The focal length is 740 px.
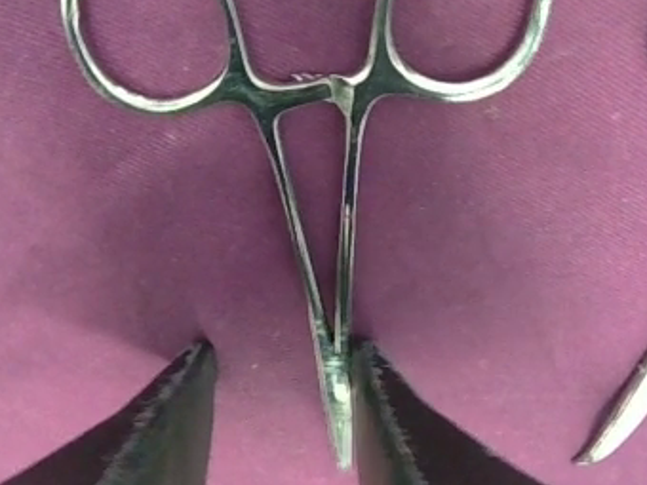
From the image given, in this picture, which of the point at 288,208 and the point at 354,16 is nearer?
the point at 354,16

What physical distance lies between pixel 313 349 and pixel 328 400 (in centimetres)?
1.6

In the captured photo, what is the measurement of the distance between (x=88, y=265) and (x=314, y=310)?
0.135ft

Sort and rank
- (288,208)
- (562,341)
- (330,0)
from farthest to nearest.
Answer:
1. (562,341)
2. (288,208)
3. (330,0)

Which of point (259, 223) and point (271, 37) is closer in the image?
point (271, 37)

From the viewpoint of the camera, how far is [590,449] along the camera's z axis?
0.168 meters

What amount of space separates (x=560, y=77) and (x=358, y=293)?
52 millimetres

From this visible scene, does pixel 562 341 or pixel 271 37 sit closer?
pixel 271 37

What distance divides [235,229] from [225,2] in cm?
4.0

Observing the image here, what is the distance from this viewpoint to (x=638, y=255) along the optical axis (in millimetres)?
131

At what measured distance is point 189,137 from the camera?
0.113 m

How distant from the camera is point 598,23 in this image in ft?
0.337

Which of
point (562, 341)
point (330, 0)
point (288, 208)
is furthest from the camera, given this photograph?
point (562, 341)

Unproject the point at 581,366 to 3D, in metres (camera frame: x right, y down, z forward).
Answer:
(0.052, 0.025, 0.150)

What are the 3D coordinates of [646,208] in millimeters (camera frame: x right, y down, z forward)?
(54, -6, 124)

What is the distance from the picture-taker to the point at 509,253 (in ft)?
0.427

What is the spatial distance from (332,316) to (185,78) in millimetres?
54

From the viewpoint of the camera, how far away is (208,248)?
128 millimetres

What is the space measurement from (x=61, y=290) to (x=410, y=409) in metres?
0.067

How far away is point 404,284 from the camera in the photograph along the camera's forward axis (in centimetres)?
13.4

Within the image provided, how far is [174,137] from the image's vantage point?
113 mm

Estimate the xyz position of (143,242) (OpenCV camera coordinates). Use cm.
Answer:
(-3.1, 0.0, 12.7)

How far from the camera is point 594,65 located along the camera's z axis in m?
0.107
